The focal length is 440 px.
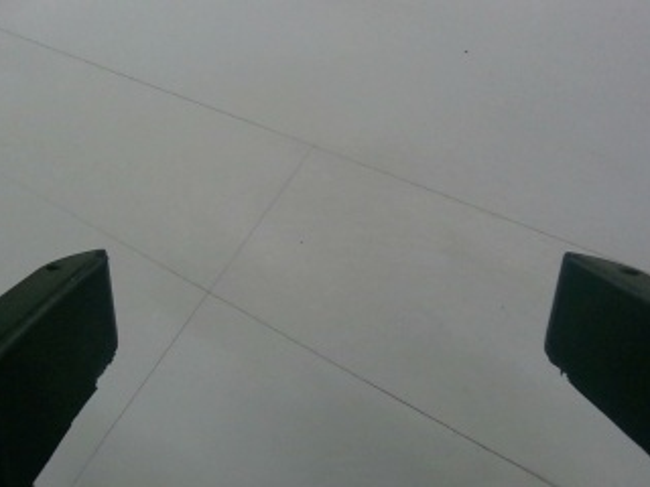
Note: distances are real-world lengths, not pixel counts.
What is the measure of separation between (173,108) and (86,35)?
4.24 inches

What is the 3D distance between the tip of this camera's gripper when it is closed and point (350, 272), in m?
0.082

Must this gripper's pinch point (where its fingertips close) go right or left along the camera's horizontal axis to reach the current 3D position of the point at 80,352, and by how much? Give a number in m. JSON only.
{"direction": "left", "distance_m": 0.042}

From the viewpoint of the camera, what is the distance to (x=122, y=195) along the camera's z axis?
221 millimetres

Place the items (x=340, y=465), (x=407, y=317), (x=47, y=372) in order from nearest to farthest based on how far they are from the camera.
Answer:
(x=47, y=372)
(x=340, y=465)
(x=407, y=317)

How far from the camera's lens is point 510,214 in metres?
0.203

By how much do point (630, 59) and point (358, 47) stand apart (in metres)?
0.142

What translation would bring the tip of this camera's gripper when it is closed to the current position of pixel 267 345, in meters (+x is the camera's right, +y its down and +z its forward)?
(-0.023, 0.036, 0.067)

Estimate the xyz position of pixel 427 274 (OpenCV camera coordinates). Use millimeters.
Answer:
(43, 13, 191)

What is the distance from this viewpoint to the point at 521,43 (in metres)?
0.256

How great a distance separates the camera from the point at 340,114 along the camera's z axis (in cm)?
23.9

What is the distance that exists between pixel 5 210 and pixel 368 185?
0.192 m

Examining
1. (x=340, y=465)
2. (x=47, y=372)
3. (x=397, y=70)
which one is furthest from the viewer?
(x=397, y=70)

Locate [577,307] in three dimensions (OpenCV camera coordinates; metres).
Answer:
(0.047, 0.012, 0.086)

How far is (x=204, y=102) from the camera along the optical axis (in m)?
0.250

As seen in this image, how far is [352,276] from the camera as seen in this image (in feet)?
0.632

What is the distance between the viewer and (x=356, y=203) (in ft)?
0.691

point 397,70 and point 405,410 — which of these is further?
point 397,70

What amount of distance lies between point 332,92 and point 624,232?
0.154 m

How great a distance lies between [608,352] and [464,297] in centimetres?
10.5

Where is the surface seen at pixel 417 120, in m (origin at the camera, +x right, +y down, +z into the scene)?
(0.047, -0.064, 0.233)

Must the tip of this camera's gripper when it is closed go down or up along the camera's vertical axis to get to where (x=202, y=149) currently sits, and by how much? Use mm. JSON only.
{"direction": "up", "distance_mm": 57}

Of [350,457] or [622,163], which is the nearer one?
[350,457]

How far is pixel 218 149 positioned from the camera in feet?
0.761

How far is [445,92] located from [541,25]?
77mm

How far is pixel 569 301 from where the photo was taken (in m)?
0.088

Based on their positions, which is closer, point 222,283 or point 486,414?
point 486,414
